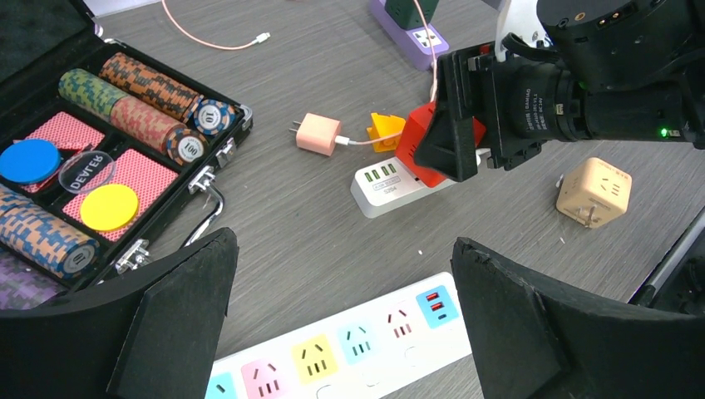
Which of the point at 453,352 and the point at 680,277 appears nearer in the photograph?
the point at 453,352

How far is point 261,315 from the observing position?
0.34m

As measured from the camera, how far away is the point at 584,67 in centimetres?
18.4

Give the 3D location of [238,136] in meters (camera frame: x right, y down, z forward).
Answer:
(-0.128, -0.071, 0.402)

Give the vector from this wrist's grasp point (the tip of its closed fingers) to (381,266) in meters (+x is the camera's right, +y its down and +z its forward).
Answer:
(0.034, 0.053, 0.237)

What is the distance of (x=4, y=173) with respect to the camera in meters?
0.34

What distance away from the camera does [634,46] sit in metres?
0.17

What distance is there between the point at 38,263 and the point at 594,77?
0.42m

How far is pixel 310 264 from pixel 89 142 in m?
0.27

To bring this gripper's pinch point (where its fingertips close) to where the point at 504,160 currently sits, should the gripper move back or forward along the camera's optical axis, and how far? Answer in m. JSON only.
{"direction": "forward", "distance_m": 0.132}

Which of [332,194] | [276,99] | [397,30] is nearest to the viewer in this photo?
[332,194]

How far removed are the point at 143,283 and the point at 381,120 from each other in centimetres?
38.1

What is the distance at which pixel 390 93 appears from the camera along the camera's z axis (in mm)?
508

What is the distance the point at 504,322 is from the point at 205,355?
3.67 inches

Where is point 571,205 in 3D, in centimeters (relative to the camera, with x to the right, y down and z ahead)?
(26.9, 0.7, 43.8)

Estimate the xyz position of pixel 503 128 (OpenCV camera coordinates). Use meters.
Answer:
(0.114, -0.054, 0.270)

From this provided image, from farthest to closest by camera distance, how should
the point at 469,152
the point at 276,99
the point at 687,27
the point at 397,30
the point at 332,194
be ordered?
the point at 397,30 → the point at 276,99 → the point at 332,194 → the point at 469,152 → the point at 687,27

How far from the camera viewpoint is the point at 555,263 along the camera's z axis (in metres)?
0.42

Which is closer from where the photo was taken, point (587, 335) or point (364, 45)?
point (587, 335)

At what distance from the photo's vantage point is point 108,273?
307 mm

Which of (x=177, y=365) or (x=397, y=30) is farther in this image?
(x=397, y=30)

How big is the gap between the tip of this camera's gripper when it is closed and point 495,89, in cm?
18.2

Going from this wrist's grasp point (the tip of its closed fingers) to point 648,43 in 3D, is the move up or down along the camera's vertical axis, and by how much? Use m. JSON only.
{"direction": "up", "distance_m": 0.091}

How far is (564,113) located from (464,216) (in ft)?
0.70

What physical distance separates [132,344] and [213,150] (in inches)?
12.91

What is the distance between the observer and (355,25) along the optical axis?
1.853 ft

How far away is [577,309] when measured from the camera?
7.2 centimetres
